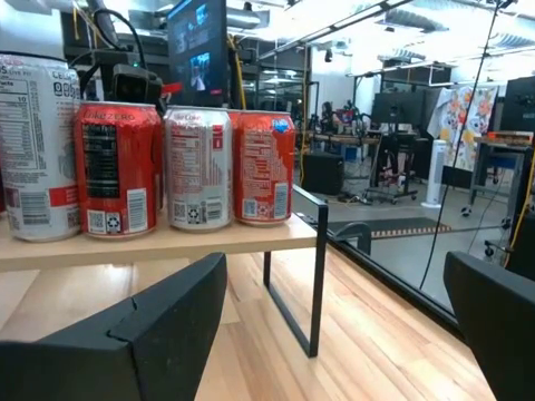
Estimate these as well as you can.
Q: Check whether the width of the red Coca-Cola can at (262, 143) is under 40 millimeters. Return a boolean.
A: false
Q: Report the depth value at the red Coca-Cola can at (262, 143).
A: about 367 millimeters
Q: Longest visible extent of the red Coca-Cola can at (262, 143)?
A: about 118 millimeters
